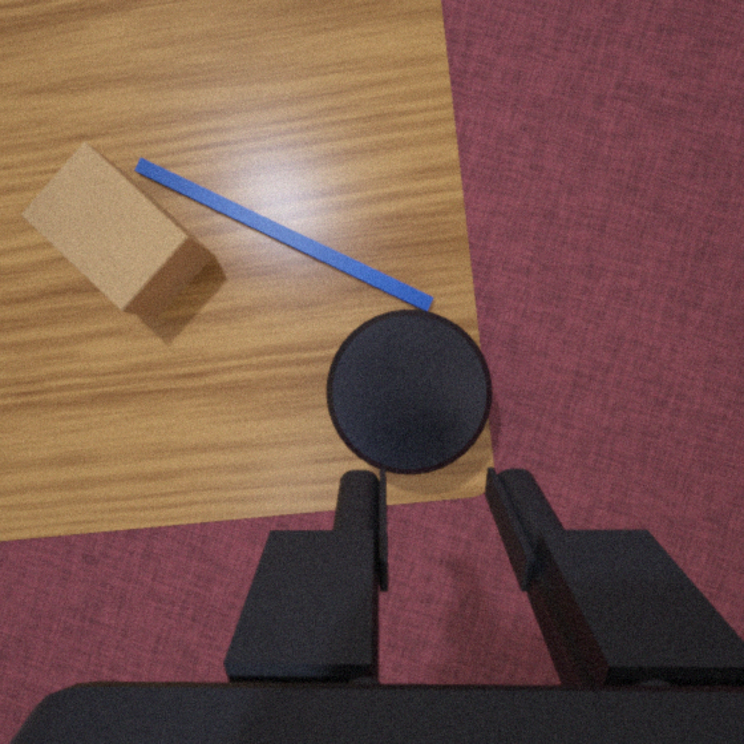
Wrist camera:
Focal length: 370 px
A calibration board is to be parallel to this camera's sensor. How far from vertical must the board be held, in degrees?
~87°

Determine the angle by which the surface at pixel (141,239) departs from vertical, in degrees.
~90°

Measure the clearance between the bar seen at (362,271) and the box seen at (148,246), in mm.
~5 millimeters

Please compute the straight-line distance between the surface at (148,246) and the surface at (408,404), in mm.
~161 millimeters

